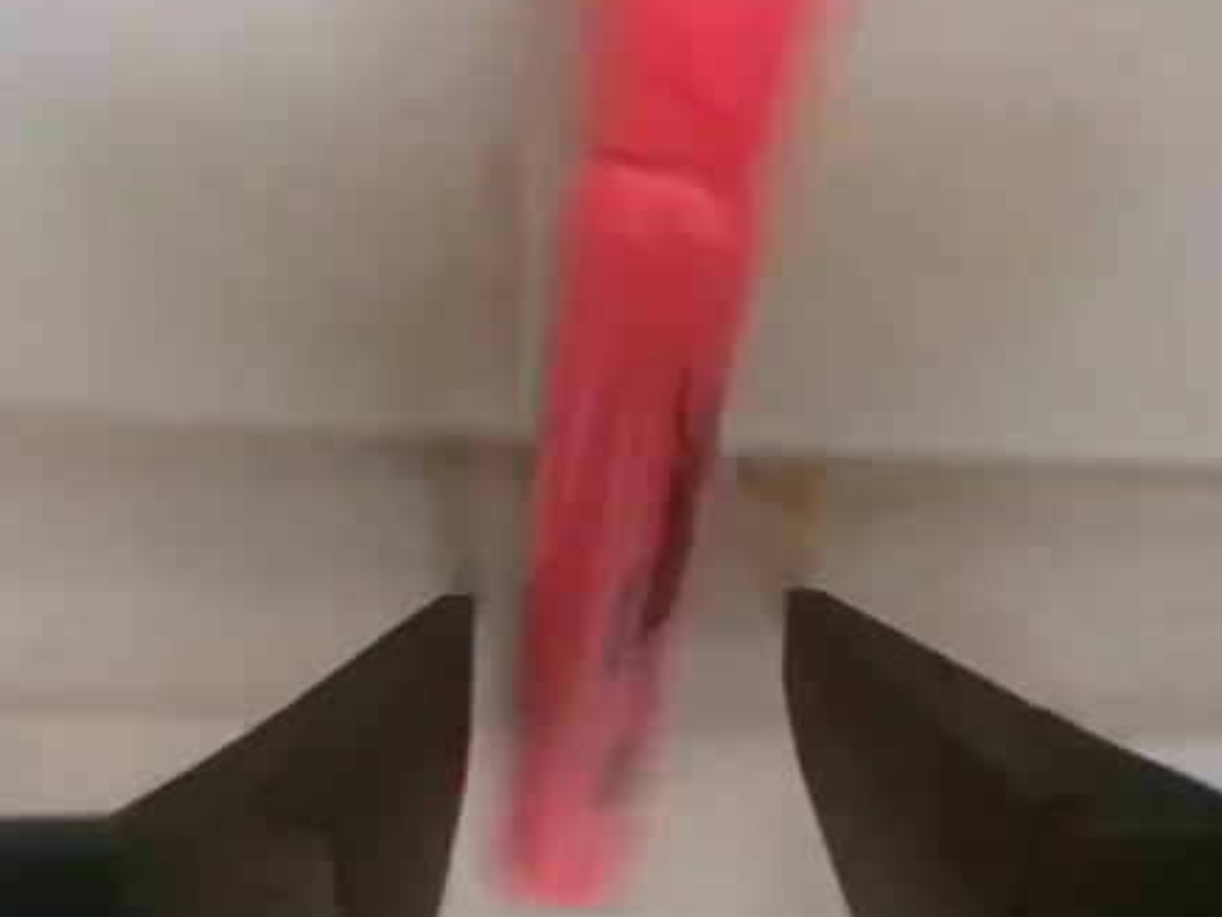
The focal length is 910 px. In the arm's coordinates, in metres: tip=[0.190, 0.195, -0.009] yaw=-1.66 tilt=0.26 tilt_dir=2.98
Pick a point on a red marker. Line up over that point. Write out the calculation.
Red marker: at (629, 469)
Going straight down, the gripper lands at: (637, 627)
Error right in the image ~ -0.003 m
Error up in the image ~ 0.024 m
Image right, in the arm's axes = (cos(yaw), sin(yaw)) = (cos(-1.66), sin(-1.66)) = (-0.089, -0.996)
Image up, in the arm's axes = (-sin(yaw), cos(yaw)) = (0.996, -0.089)
Move = error right * image right + error up * image up = -0.003 * (-0.089, -0.996) + 0.024 * (0.996, -0.089) = (0.024, 0.001) m
Goal = tip + move = (0.190, 0.195) + (0.024, 0.001) = (0.214, 0.196) m
Length of the move = sqrt(0.024**2 + 0.001**2) = 0.024 m
Lined up to begin with (within 0.02 m)? 0.024 >= 0.02, so no
